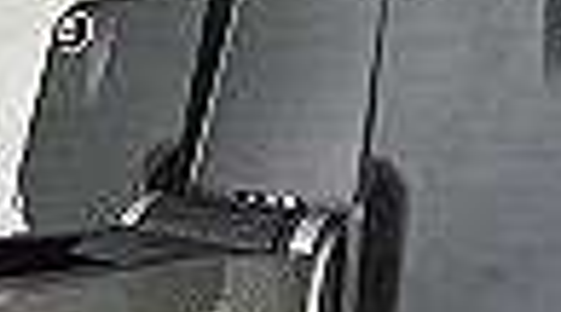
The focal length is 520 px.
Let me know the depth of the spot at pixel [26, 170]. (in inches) 23.7
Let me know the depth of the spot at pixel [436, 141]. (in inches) 16.8
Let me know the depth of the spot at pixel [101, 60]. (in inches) 23.2
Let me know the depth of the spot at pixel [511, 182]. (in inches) 15.9
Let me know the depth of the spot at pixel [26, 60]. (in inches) 40.2
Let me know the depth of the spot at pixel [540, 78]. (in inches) 16.2
